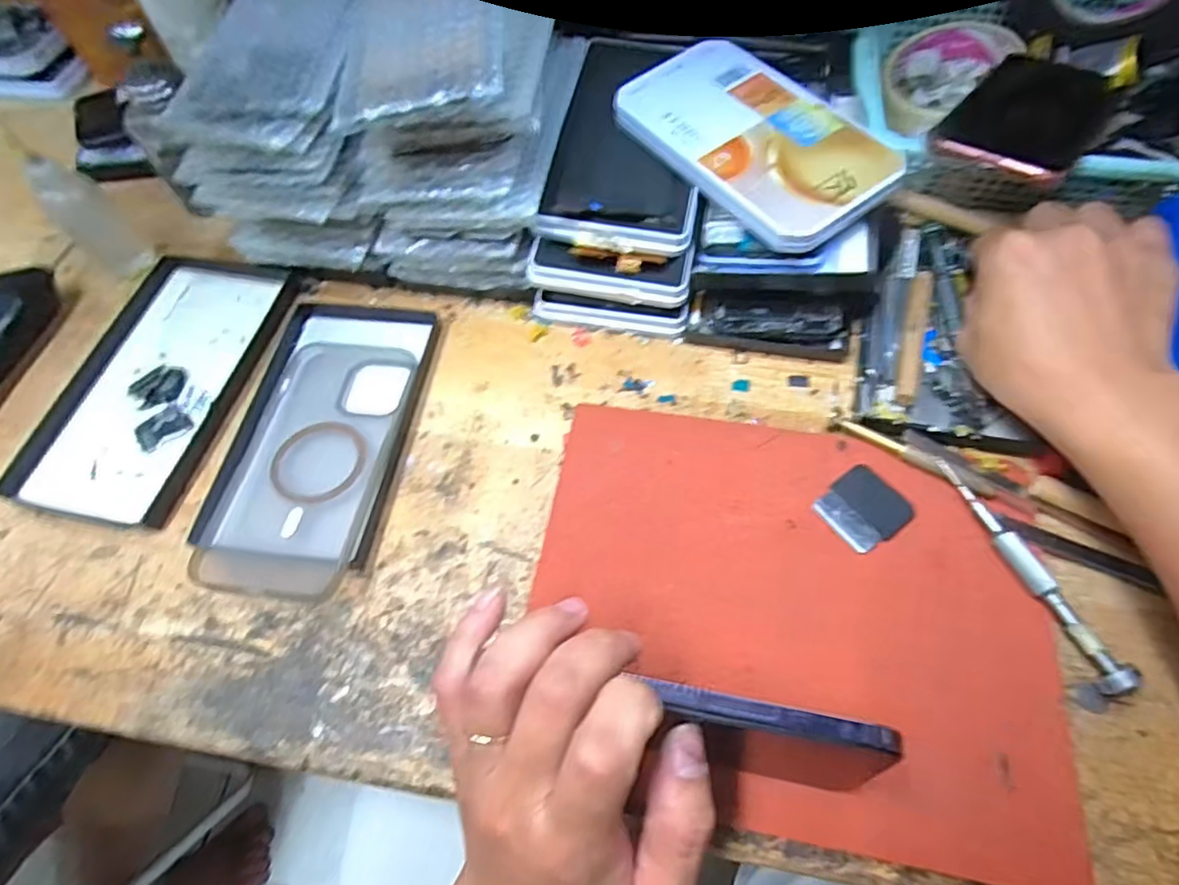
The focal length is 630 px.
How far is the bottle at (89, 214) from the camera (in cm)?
43.6
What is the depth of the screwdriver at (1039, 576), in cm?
31.2
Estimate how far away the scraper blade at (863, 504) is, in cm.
33.5
